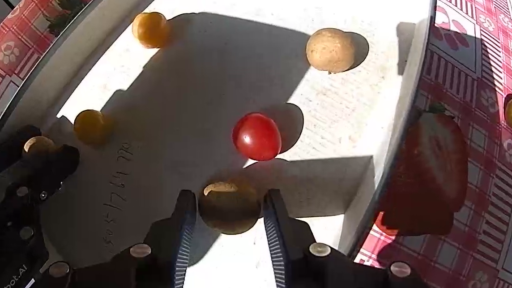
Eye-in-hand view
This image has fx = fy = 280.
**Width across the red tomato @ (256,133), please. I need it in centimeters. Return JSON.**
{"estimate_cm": 2.2}

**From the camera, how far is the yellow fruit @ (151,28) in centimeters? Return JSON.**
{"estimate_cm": 16.2}

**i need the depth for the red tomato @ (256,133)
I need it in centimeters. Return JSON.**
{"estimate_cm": 12.4}

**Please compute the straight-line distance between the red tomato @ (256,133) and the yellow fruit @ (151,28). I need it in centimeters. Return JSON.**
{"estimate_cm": 9.7}

